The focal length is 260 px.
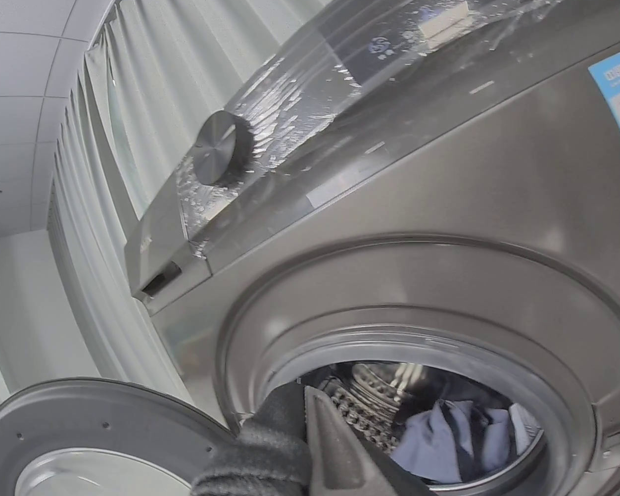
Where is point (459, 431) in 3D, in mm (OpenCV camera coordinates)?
(227, 272, 301)

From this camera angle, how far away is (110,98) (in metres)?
1.151

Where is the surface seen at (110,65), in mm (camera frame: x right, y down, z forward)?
(-1293, -1226, 1183)

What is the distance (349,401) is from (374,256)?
49.5 cm

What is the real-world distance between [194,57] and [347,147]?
3.681 ft

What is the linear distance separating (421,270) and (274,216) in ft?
0.341

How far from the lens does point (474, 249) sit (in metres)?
0.129

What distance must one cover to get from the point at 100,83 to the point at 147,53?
511 mm

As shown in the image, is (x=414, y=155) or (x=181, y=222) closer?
(x=414, y=155)

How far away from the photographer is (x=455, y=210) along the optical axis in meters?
0.127

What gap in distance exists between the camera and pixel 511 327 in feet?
0.426

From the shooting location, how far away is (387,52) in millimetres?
116

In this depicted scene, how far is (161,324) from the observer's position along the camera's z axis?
32.3cm

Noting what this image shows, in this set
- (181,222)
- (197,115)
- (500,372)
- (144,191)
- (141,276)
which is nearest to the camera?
(500,372)

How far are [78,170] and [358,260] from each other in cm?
212.1

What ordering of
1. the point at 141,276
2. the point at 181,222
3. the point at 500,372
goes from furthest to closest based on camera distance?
1. the point at 141,276
2. the point at 181,222
3. the point at 500,372

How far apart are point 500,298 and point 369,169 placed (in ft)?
0.352

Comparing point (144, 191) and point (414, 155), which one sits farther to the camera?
point (144, 191)

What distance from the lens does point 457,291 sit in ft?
0.465

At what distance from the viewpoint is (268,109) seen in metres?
0.164

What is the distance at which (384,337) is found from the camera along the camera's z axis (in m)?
0.169

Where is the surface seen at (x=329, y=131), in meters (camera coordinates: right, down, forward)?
(0.012, -0.068, 0.143)
